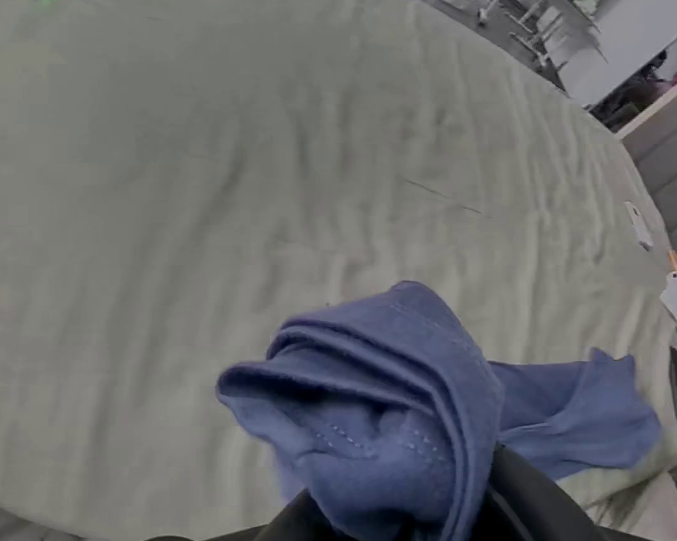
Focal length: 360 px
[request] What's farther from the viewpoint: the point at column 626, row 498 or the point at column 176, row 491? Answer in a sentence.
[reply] In terms of distance to the camera, between the point at column 626, row 498 and the point at column 176, row 491 the larger belongs to the point at column 626, row 498.
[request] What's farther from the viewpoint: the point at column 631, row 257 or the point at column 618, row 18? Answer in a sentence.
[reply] In terms of distance to the camera, between the point at column 631, row 257 and the point at column 618, row 18 the larger belongs to the point at column 618, row 18.
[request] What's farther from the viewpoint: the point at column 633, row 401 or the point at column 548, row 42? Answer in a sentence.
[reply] In terms of distance to the camera, between the point at column 633, row 401 and the point at column 548, row 42 the larger belongs to the point at column 548, row 42.
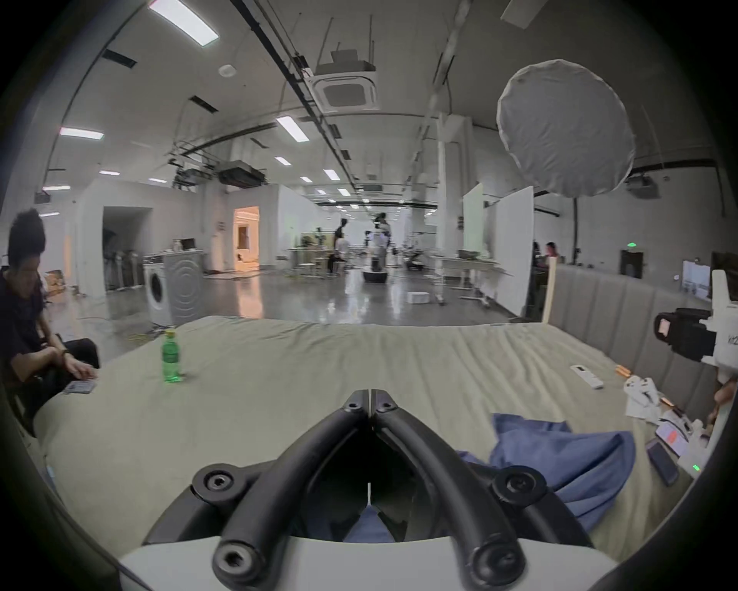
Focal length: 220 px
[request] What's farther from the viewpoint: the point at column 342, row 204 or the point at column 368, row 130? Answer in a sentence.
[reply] In terms of distance to the camera, between the point at column 342, row 204 and the point at column 368, row 130 the larger belongs to the point at column 342, row 204.
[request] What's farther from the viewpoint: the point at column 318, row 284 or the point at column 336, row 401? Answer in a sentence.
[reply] In terms of distance to the camera, between the point at column 318, row 284 and the point at column 336, row 401 the larger belongs to the point at column 318, row 284.
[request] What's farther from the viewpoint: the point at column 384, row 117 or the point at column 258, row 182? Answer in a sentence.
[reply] In terms of distance to the camera, between the point at column 384, row 117 and the point at column 258, row 182 the larger belongs to the point at column 258, row 182.
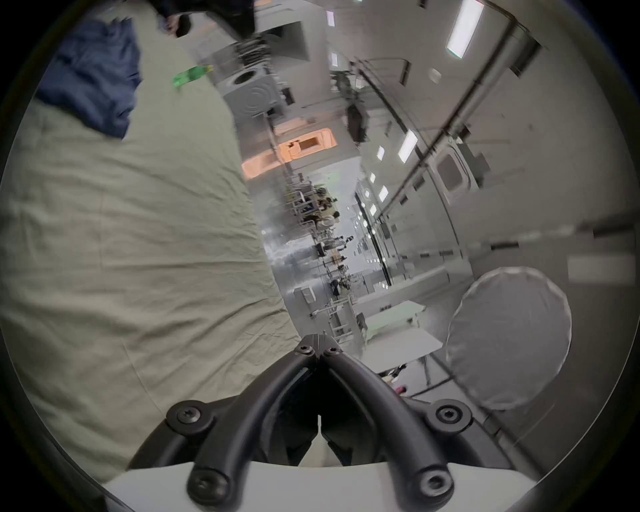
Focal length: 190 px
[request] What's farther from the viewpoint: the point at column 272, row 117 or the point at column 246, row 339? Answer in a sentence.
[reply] In terms of distance to the camera, between the point at column 272, row 117 and the point at column 246, row 339 the larger belongs to the point at column 272, row 117.
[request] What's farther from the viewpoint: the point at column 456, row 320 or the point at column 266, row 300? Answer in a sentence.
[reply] In terms of distance to the camera, between the point at column 456, row 320 and the point at column 266, row 300 the larger belongs to the point at column 456, row 320.
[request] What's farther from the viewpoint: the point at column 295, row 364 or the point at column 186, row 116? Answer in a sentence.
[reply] In terms of distance to the camera, between the point at column 295, row 364 and the point at column 186, row 116 the larger belongs to the point at column 186, row 116.
